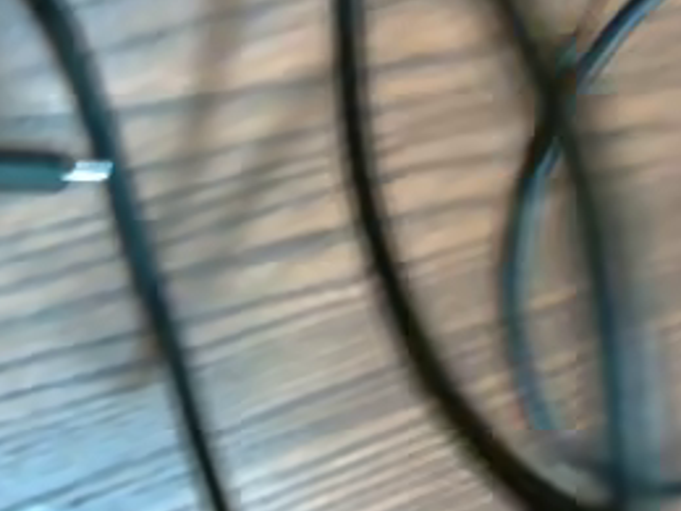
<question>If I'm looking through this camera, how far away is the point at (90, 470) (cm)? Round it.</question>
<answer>16 cm</answer>
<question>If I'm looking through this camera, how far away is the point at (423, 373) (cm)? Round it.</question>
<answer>19 cm</answer>
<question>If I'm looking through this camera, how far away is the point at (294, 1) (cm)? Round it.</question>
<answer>15 cm</answer>
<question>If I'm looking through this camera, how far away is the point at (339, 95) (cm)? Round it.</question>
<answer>16 cm</answer>
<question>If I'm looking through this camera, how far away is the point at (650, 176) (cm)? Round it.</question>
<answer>20 cm</answer>
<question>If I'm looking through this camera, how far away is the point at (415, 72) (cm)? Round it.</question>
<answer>17 cm</answer>
